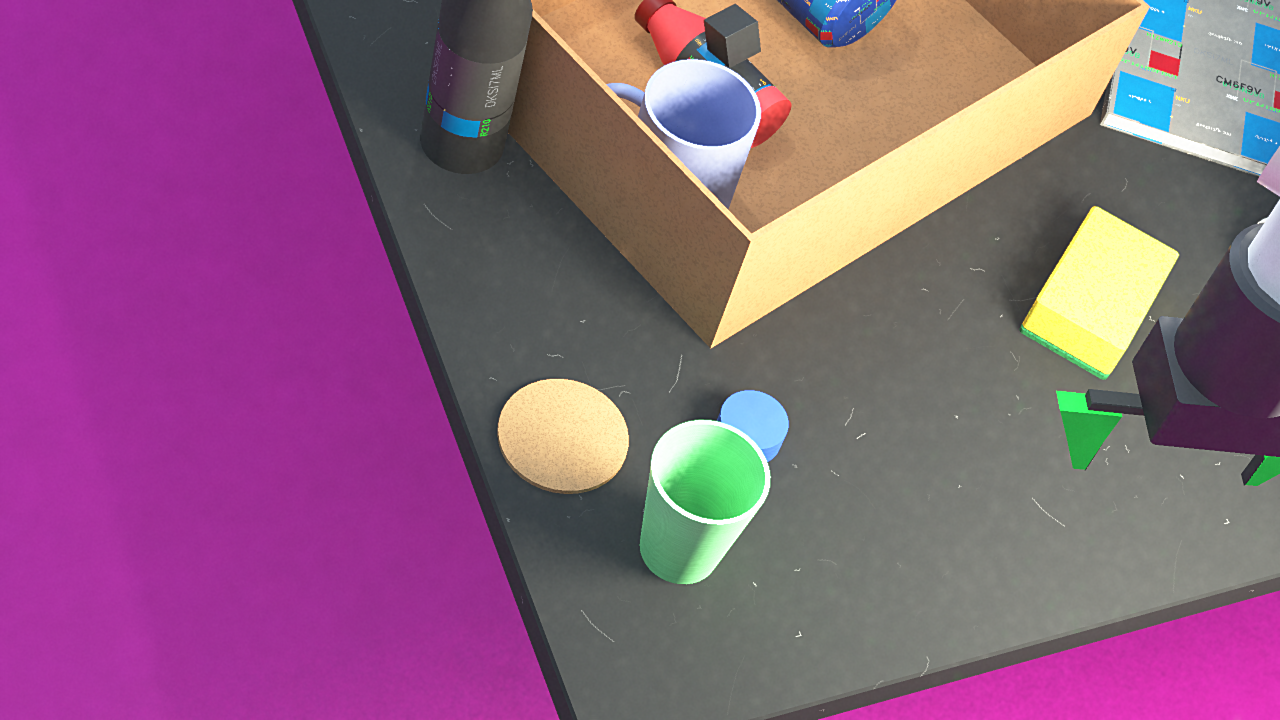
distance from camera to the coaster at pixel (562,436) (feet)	4.5
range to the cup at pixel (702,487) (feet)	4.4
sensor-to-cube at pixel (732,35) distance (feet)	4.9
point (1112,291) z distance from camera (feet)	4.9
